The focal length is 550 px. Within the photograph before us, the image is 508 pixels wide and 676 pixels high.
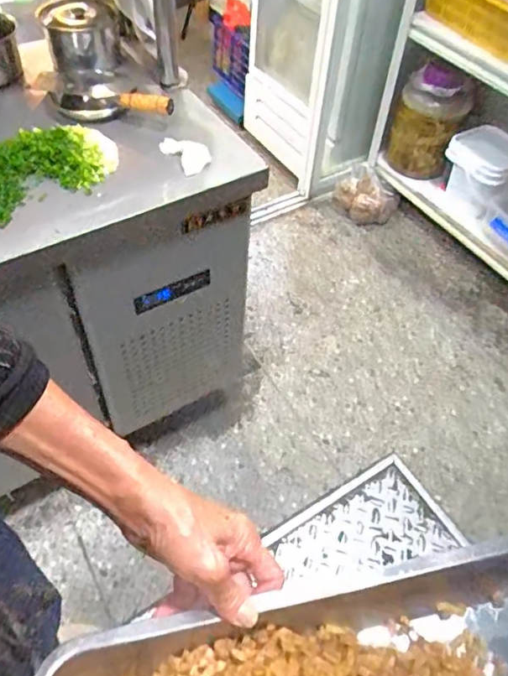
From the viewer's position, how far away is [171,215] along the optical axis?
0.800 metres

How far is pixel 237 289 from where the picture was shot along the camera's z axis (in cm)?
106.4

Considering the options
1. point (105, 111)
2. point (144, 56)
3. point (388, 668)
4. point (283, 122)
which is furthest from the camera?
point (283, 122)

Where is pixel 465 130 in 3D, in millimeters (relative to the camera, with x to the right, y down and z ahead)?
(649, -642, 1648)

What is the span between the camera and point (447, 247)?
69.26 inches

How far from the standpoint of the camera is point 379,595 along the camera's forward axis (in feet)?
1.522

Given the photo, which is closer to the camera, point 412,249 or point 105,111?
point 105,111

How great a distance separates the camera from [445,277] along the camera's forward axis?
1.736 metres

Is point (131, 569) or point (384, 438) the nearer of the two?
point (131, 569)

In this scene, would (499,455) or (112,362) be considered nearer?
(112,362)

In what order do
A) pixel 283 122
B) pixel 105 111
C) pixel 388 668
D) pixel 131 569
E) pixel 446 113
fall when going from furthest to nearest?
pixel 283 122
pixel 446 113
pixel 131 569
pixel 105 111
pixel 388 668

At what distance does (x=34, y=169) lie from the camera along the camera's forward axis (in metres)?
0.772

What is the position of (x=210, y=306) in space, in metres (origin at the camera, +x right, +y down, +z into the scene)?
(-0.085, -0.063, 1.047)

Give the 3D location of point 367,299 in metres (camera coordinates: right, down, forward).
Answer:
(0.347, -0.126, 1.692)

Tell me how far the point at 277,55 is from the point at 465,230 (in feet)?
3.205

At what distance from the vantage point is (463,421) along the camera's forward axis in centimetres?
145.4

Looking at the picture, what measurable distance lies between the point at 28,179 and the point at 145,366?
1.413ft

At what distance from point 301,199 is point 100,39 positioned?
3.500ft

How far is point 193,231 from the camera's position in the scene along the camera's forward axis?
852 millimetres

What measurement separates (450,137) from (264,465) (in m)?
1.159

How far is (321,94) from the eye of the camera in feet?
6.025

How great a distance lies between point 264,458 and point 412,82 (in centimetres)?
117.3

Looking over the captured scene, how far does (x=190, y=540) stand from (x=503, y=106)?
1.521m
